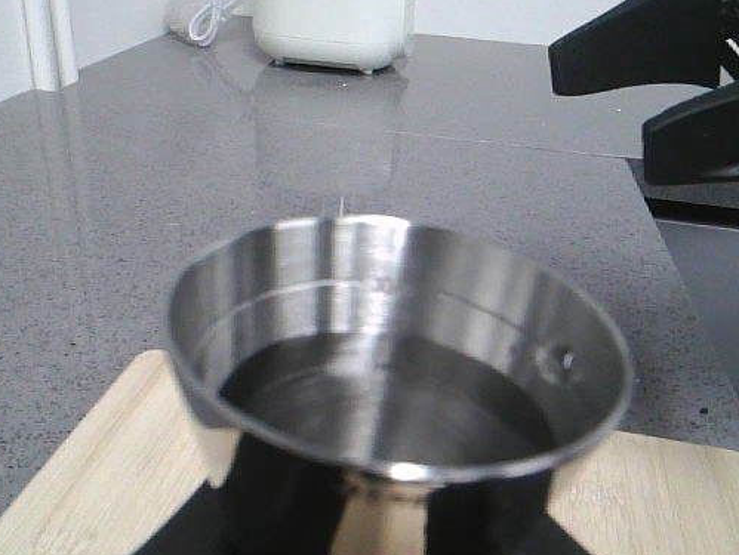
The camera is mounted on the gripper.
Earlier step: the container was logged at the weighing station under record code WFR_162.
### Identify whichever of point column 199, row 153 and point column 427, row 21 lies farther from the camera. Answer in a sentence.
Point column 427, row 21 is more distant.

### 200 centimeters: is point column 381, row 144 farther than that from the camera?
no

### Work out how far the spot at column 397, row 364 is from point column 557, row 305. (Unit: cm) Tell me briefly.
Somewhere around 2.5 centimeters.

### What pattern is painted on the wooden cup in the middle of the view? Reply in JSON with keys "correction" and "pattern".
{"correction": "The container in the middle is shiny metal, not wood", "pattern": null}

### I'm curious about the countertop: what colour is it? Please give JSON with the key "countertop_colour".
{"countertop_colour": "grey"}

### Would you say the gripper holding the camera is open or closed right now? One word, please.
Open

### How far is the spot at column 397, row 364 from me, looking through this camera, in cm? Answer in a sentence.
I'd estimate 10.3 centimeters.

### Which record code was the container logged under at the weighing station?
Record code WFR_162

